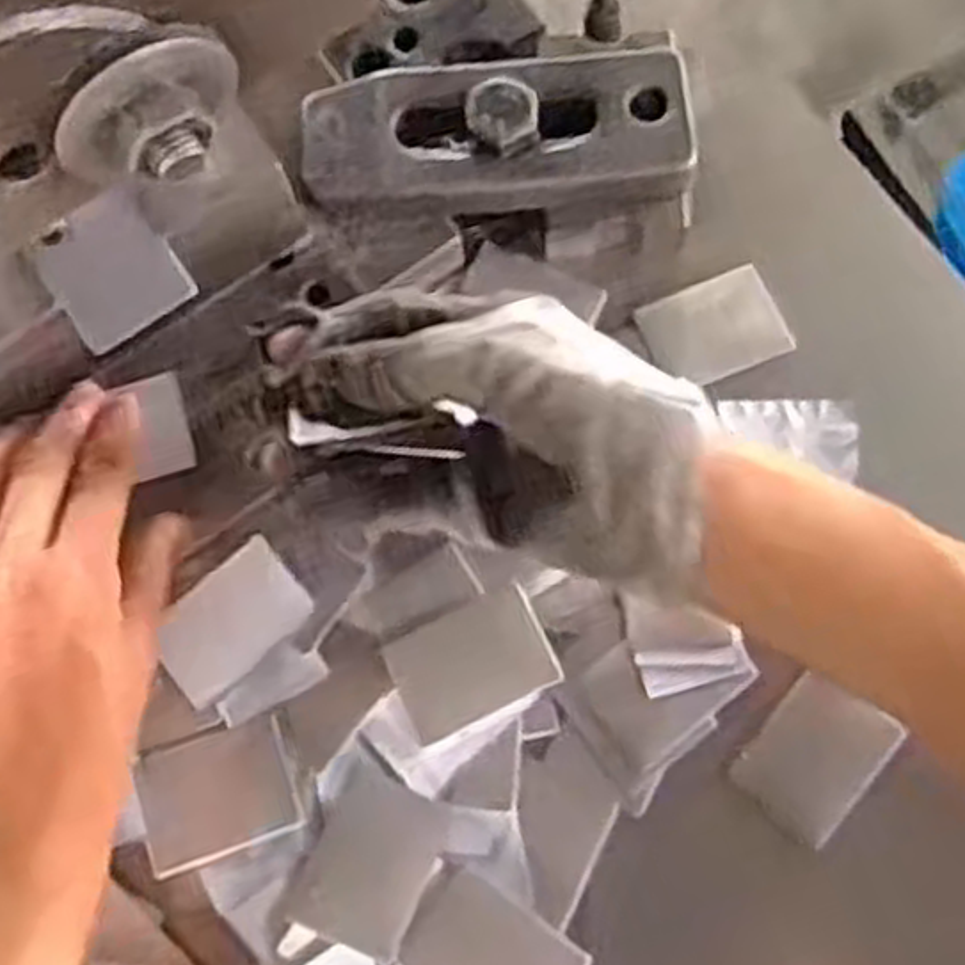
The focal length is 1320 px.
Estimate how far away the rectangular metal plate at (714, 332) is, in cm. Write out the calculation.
Edges: (648, 358), (778, 305)
True span ≈ 4.9 cm
Span in the image = √((778 − 648)² + (358 − 305)²) = 140 px
Depth = focal length × true span ÷ span in the image = 1320 × 4.9 ÷ 140 = 46.2 cm
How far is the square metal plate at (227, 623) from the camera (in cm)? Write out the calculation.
Edges: (167, 674), (290, 571)
True span ≈ 5.2 cm
Span in the image = √((290 − 167)² + (674 − 571)²) = 160 px
Depth = focal length × true span ÷ span in the image = 1320 × 5.2 ÷ 160 = 42.9 cm
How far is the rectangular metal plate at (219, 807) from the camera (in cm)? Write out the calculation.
Edges: (142, 821), (293, 770)
True span ≈ 4.9 cm
Span in the image = √((293 − 142)² + (821 − 770)²) = 159 px
Depth = focal length × true span ÷ span in the image = 1320 × 4.9 ÷ 159 = 40.7 cm
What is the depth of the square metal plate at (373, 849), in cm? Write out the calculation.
Edges: (408, 788), (330, 944)
True span ≈ 5.2 cm
Span in the image = √((408 − 330)² + (944 − 788)²) = 174 px
Depth = focal length × true span ÷ span in the image = 1320 × 5.2 ÷ 174 = 39.4 cm
